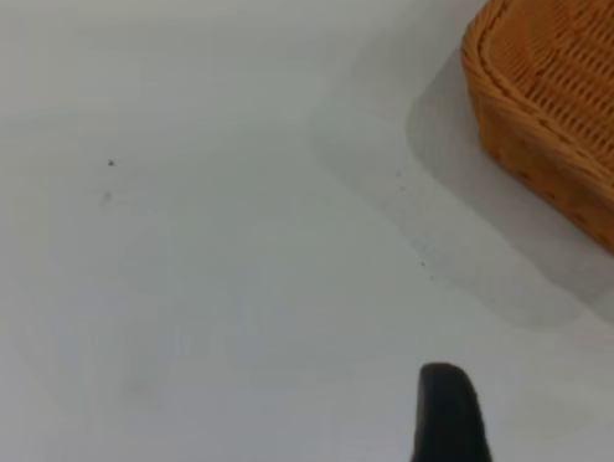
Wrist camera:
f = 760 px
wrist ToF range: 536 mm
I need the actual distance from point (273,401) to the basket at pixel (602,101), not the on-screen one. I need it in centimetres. 28.4 cm.
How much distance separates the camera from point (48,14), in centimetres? 49.7 cm.
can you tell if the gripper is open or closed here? Can't tell, only one dark fingertip shows
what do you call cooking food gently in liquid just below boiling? Simmering
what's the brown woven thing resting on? It's resting on a plain whitish surface.
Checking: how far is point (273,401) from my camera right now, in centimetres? 41.5 cm.
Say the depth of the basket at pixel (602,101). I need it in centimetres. 49.0 cm.
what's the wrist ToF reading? 536 mm
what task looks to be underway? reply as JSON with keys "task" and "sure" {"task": "unclear, maybe reaching toward or away from a woven basket", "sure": false}
